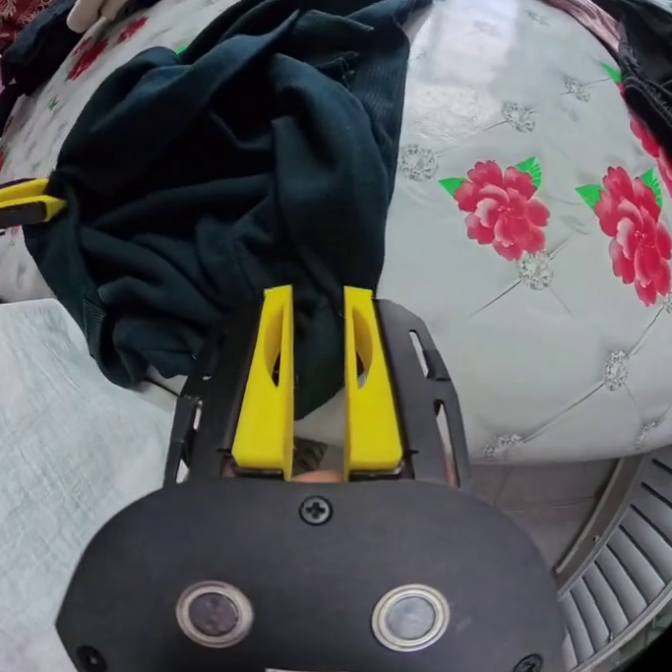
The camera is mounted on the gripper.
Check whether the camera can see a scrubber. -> No
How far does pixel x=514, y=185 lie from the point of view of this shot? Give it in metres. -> 0.200
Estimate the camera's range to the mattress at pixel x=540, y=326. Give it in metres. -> 0.203
